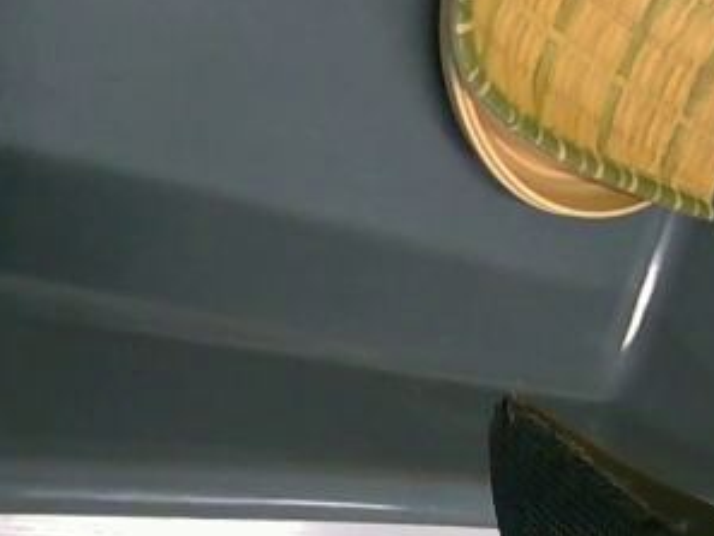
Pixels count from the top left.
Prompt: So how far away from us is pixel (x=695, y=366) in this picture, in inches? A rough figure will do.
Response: roughly 22 in

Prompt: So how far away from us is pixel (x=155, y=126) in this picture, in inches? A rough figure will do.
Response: roughly 15 in

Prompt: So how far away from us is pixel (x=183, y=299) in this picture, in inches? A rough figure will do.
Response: roughly 16 in

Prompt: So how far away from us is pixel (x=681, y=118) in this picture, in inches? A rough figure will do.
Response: roughly 20 in

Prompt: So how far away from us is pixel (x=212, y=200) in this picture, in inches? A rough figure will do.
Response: roughly 16 in

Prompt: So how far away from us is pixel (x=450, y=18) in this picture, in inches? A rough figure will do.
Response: roughly 17 in

